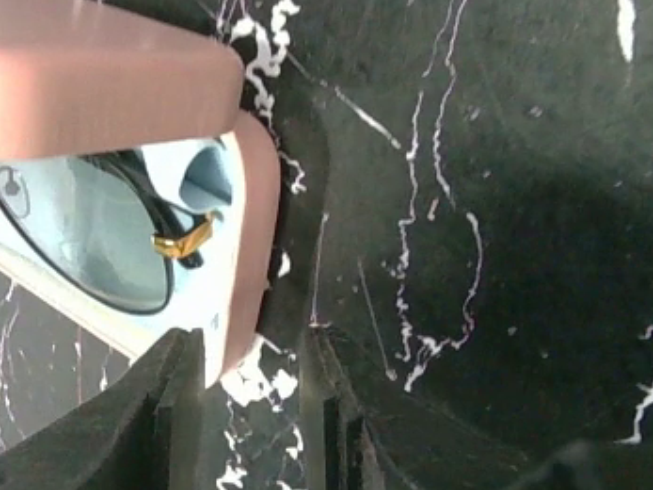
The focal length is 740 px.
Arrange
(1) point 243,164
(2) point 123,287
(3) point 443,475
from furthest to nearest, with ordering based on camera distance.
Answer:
(2) point 123,287, (1) point 243,164, (3) point 443,475

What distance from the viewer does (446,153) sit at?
143 millimetres

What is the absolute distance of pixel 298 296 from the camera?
172mm

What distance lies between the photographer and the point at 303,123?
15.8cm

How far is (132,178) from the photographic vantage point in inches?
6.95

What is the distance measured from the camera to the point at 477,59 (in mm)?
135

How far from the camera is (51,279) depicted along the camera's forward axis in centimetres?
20.2

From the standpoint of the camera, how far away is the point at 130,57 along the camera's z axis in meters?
0.112

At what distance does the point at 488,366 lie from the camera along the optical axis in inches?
5.90

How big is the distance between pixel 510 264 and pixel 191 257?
0.074 meters

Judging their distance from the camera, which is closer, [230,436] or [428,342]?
[428,342]

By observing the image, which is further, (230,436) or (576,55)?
(230,436)

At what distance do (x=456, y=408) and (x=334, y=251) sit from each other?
1.64 inches

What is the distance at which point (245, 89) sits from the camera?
16.4 cm

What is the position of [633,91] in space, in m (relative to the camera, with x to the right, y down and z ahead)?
(0.049, -0.025, 0.123)

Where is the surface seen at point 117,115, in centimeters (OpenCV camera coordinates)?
(-3.2, -2.0, 11.1)

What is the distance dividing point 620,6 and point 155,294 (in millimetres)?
124

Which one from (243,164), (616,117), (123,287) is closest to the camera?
(616,117)

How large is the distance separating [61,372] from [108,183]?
7.9 cm

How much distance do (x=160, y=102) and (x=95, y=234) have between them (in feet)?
0.287

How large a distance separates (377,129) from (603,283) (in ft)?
0.168

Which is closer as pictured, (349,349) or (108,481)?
(108,481)

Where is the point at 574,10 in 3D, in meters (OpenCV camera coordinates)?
(0.041, -0.038, 0.124)
